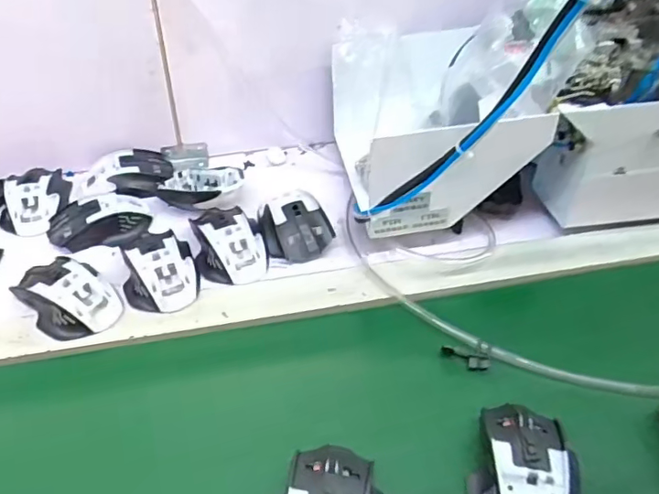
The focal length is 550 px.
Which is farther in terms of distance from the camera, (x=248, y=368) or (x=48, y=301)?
(x=248, y=368)

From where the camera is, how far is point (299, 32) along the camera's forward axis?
641 millimetres

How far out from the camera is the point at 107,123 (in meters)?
0.662

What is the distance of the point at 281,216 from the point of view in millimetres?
590

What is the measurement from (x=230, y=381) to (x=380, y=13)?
46.4 centimetres

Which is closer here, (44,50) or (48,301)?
(48,301)

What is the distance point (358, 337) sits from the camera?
0.604 metres

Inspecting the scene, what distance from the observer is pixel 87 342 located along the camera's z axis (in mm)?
501

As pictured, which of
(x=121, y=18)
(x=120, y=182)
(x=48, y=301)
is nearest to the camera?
(x=48, y=301)

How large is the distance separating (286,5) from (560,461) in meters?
0.527

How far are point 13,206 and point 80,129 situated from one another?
0.127 metres

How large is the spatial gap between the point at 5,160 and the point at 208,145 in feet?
0.846

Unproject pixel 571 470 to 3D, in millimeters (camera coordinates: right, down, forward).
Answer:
(169, 156, 402)

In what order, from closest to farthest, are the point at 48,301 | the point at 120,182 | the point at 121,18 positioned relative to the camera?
1. the point at 48,301
2. the point at 121,18
3. the point at 120,182

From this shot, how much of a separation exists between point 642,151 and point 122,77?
1.870 ft

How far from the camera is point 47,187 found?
62.8 cm

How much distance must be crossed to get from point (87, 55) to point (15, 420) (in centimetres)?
42.4

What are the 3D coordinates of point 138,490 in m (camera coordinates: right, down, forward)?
(-0.220, 0.281, 0.631)

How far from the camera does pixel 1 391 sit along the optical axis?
59.8cm

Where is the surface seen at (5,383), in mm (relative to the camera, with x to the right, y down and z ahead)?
(-364, 153, 600)

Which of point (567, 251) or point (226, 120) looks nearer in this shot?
point (567, 251)

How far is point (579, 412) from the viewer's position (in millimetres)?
472

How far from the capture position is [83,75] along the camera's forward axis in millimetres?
632
